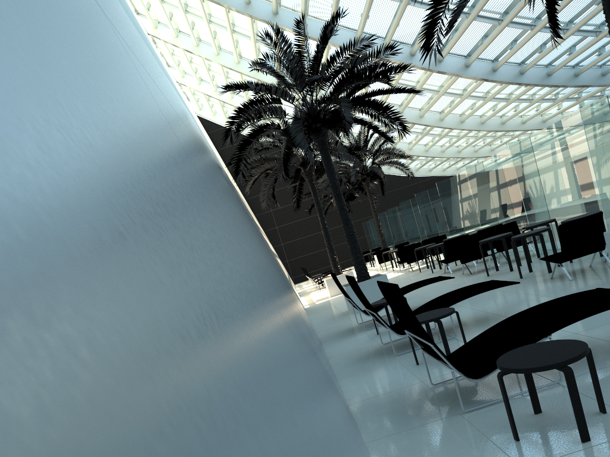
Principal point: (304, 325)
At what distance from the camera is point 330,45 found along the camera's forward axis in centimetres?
1763

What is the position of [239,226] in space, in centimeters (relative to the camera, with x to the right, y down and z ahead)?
(-55, -83, 439)

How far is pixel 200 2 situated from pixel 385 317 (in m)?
15.0

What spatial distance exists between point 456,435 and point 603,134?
7715mm

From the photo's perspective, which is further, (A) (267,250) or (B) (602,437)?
(A) (267,250)

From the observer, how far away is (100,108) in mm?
1109

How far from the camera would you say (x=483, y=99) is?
2090 centimetres

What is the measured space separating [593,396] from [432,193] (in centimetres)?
1709

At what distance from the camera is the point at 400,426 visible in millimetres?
4302

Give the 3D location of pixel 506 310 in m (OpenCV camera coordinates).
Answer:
(2.85, -0.20, 7.33)

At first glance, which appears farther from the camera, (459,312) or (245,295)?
(459,312)

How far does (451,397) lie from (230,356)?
3.93 metres

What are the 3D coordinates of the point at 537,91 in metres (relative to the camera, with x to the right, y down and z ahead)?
(9.23, -9.29, 20.67)

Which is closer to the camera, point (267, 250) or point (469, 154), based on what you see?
point (267, 250)

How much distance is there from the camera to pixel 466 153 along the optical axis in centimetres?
2996

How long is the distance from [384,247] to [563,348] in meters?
22.7

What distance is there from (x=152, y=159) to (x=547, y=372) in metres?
4.01

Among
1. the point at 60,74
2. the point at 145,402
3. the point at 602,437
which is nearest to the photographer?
the point at 145,402

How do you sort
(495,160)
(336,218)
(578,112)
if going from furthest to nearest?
(336,218) → (495,160) → (578,112)

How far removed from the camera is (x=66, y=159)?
2.18 feet

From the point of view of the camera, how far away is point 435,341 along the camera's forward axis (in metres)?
6.86

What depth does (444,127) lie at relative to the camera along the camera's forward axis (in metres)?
23.9

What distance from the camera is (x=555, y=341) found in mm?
3524
